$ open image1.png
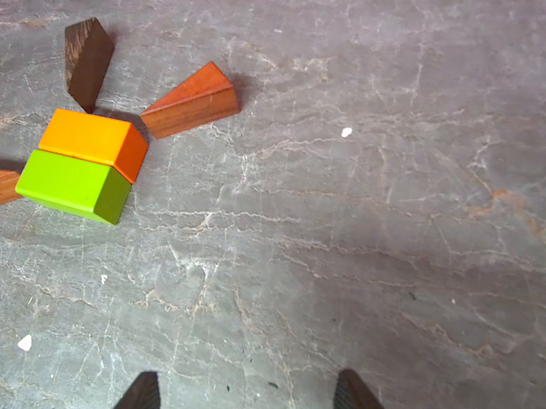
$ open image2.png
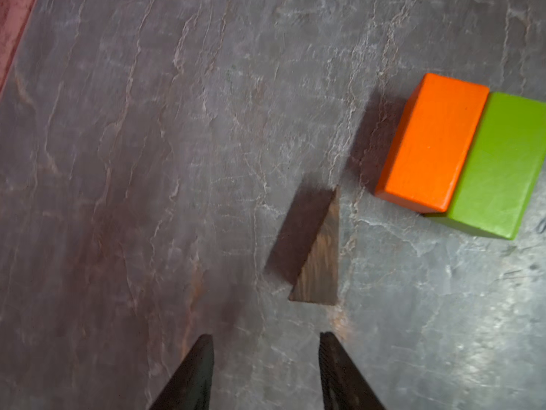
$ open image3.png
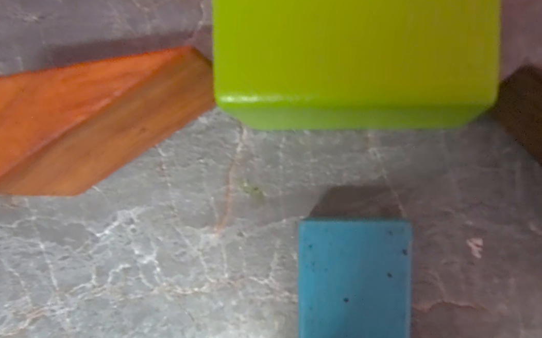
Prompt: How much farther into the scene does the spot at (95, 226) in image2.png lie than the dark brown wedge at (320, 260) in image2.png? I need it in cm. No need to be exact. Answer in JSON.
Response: {"estimate_cm": 7}

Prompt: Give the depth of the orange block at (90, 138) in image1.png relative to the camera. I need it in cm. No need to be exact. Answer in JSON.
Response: {"estimate_cm": 21}

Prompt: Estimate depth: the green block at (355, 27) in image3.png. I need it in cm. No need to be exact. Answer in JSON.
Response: {"estimate_cm": 7}

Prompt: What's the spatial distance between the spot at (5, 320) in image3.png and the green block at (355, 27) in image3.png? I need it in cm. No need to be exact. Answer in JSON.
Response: {"estimate_cm": 14}

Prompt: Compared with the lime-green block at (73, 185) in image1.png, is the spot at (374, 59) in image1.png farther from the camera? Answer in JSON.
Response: {"estimate": true}

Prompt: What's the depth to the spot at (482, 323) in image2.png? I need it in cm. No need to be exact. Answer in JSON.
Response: {"estimate_cm": 14}

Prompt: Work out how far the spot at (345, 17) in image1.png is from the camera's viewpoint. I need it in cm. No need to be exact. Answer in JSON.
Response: {"estimate_cm": 26}

